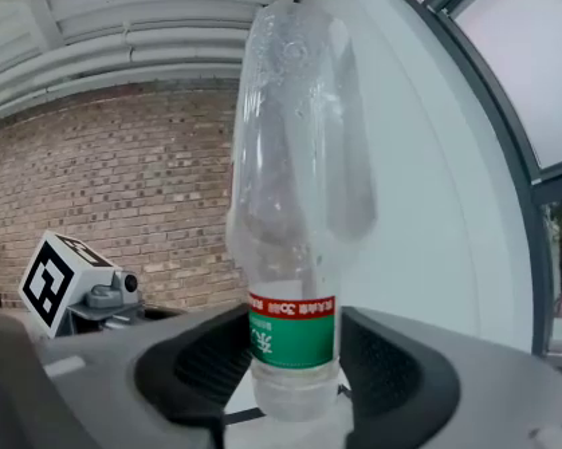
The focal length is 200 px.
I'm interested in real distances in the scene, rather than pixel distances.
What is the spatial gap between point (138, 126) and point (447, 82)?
1700 millimetres

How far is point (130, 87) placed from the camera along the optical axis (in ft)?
3.903

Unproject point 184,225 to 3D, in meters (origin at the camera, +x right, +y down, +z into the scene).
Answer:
(-0.593, 0.015, 1.193)

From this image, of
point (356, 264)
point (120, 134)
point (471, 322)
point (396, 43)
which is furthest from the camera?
point (120, 134)

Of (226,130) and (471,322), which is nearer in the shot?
(471,322)

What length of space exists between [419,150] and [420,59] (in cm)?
28.3

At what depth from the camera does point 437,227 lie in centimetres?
49.7

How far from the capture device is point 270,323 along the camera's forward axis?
0.253 feet

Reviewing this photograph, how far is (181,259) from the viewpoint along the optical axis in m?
1.161

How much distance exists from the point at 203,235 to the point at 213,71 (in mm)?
1317

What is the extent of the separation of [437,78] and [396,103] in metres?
0.178

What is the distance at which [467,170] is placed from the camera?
0.371 meters

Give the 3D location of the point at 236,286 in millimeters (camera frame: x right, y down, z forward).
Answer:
(-273, 380, 1222)

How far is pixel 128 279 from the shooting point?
0.184 metres

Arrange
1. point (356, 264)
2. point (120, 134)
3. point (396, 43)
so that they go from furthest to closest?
point (120, 134) → point (356, 264) → point (396, 43)

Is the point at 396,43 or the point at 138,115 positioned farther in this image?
the point at 138,115

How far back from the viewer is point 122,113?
115.6 cm

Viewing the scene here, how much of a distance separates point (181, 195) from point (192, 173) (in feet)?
0.521

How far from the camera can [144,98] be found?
1212 mm

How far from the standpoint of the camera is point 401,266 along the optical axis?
655 mm

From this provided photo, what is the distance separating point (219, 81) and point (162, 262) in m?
1.434

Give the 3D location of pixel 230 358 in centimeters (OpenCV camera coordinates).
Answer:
(-2.2, 5.8, 7.9)
